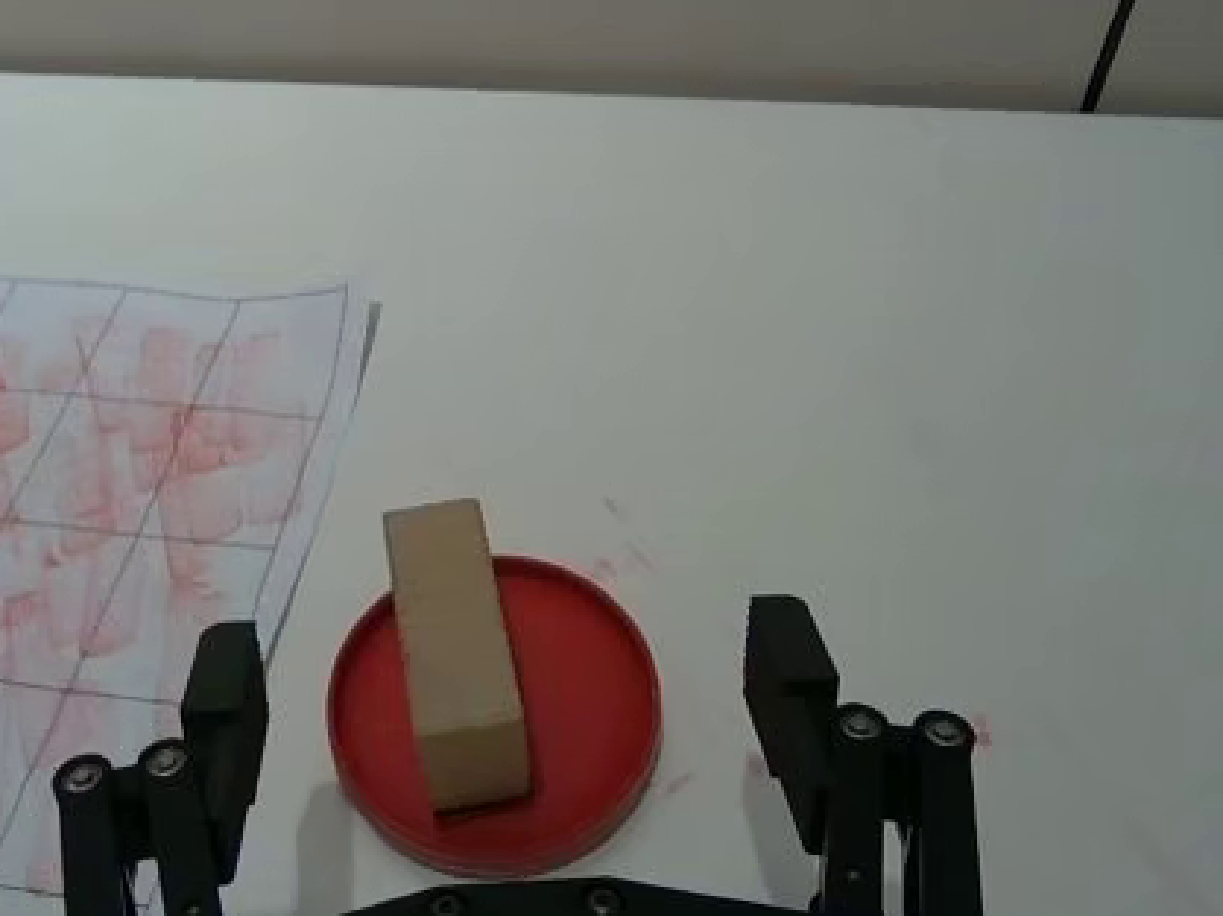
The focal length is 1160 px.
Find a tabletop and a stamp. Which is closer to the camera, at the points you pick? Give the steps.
Tabletop: at (1005, 323), depth ≈ 29.3 cm
Stamp: at (454, 654), depth ≈ 20.2 cm
Comparison: 20.2 < 29.3
Closer: stamp
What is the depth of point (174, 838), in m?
0.14
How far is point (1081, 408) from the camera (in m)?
0.28
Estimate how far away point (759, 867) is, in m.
0.21
